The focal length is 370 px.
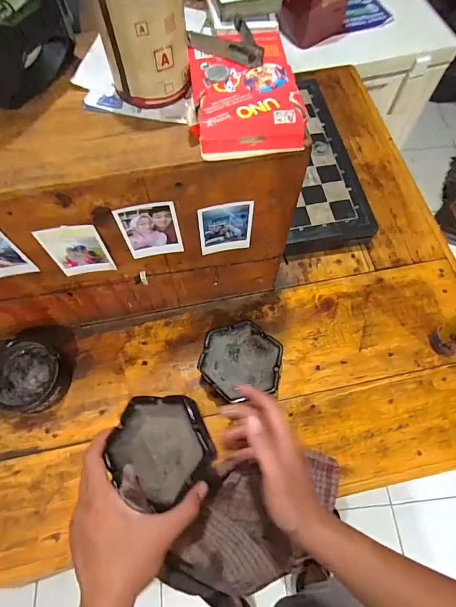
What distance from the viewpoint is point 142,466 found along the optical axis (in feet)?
1.344

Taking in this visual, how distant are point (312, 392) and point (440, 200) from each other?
1.623 m

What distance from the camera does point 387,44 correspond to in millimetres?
922

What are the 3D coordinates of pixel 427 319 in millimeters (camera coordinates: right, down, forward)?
(319, 26, 585)

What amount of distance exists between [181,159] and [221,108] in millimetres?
56

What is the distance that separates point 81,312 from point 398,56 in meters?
0.991

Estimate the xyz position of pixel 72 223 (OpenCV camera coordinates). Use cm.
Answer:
(-15.2, -7.9, 35.8)

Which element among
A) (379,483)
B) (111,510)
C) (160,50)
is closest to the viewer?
(160,50)

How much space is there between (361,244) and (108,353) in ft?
1.512

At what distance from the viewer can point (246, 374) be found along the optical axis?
0.535 meters

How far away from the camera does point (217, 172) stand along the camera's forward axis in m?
0.334

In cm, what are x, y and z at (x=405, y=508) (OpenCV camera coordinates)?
(61.8, 71.2, 127.3)

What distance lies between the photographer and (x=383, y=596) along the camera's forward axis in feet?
1.053

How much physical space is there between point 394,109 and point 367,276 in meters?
0.707

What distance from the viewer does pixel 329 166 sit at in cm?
65.4

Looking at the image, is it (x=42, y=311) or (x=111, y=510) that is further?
(x=42, y=311)

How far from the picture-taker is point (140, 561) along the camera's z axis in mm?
331

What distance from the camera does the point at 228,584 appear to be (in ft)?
1.317

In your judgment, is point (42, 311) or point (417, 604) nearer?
point (417, 604)

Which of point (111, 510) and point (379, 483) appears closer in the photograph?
point (111, 510)

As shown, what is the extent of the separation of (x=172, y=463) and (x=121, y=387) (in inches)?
6.85

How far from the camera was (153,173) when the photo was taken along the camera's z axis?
323mm

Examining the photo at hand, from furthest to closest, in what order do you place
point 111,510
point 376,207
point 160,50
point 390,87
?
point 390,87 → point 376,207 → point 111,510 → point 160,50
